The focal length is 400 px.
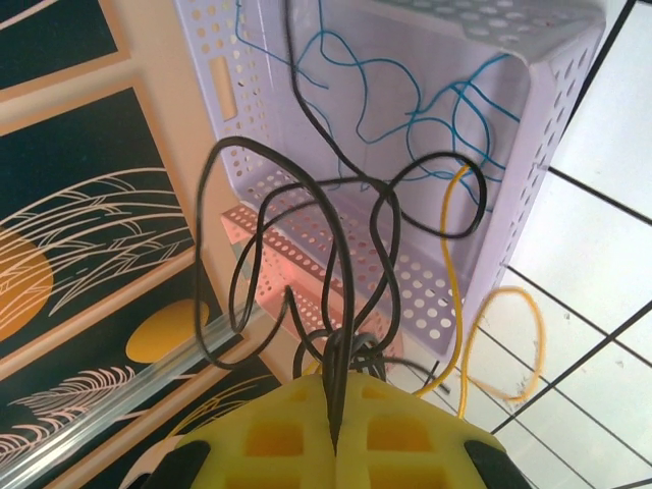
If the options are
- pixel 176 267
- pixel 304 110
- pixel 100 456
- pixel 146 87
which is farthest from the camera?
pixel 100 456

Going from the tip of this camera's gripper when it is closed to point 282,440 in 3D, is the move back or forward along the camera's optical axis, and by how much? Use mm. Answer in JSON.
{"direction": "back", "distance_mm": 22}

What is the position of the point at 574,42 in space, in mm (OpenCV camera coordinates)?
(105, -87, 168)

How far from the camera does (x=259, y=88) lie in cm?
44.3

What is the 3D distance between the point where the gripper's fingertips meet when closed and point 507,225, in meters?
0.151

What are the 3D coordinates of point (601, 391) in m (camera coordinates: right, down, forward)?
(0.227, 0.117, 0.327)

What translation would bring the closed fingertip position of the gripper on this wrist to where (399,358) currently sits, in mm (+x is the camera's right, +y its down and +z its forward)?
(104, 121, 480)

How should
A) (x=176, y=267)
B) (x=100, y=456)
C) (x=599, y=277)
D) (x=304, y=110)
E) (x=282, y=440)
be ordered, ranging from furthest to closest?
(x=100, y=456) > (x=176, y=267) > (x=304, y=110) > (x=599, y=277) > (x=282, y=440)

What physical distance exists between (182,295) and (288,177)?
412mm

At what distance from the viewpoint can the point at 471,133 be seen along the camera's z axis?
0.942ft

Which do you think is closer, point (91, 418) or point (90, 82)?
point (90, 82)

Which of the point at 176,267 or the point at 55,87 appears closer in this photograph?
the point at 55,87

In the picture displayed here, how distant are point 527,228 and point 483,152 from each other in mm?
66

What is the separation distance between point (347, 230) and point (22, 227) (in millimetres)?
407

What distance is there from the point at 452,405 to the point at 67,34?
2.083ft

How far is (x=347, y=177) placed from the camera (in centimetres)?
43.1

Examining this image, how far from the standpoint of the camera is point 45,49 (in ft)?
1.334

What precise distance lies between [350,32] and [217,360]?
76.3 centimetres

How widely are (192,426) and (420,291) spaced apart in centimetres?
65.4

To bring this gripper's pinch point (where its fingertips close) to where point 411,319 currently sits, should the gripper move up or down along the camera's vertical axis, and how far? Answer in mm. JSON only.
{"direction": "down", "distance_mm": 28}

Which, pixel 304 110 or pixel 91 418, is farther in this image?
pixel 91 418

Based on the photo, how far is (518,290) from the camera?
0.339 metres

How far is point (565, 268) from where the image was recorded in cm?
29.1

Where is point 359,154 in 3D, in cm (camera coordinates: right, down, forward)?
(3.3, -9.4, 39.9)

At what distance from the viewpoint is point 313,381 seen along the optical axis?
0.281 ft

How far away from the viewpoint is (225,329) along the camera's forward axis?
0.928 meters

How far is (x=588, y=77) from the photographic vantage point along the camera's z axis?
215mm
